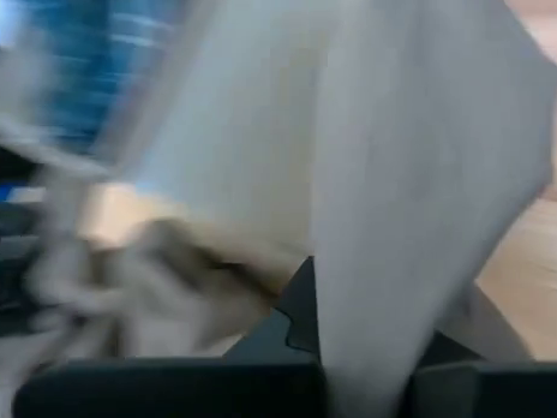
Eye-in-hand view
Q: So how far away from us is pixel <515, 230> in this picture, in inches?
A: 9.7 inches
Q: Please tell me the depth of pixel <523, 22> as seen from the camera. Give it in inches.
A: 11.2 inches
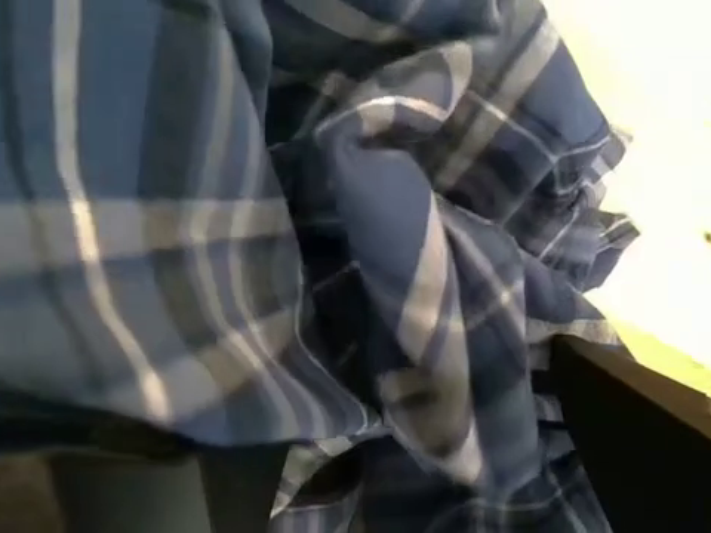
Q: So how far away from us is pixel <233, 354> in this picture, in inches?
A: 3.1 inches
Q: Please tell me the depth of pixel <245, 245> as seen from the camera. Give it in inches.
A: 3.2 inches
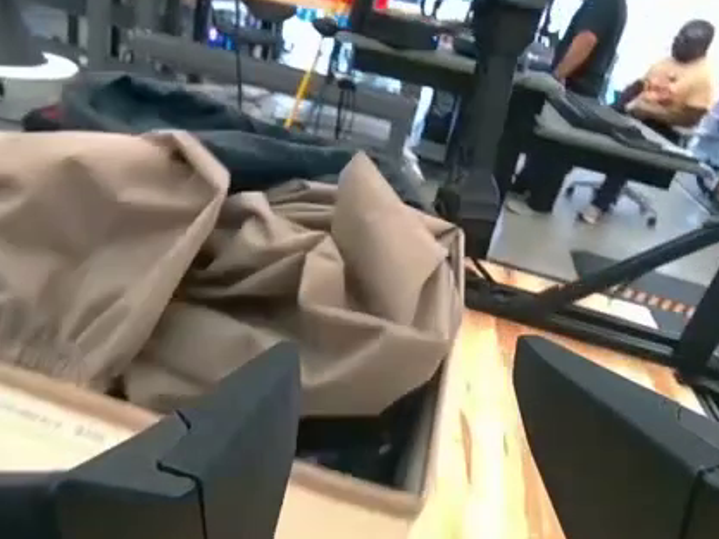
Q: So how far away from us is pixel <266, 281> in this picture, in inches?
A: 9.5 inches
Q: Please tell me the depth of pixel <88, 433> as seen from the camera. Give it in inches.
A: 8.6 inches
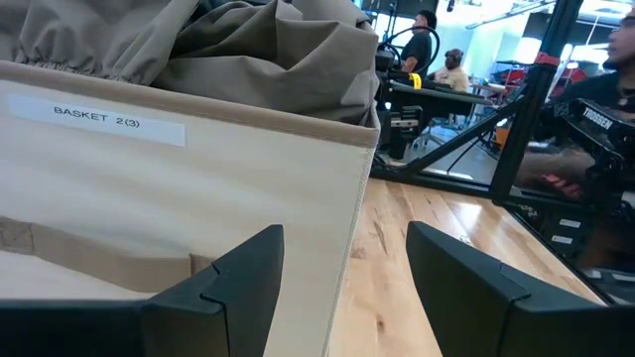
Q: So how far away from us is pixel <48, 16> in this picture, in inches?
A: 6.7 inches
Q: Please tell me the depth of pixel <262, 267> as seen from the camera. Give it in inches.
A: 3.0 inches
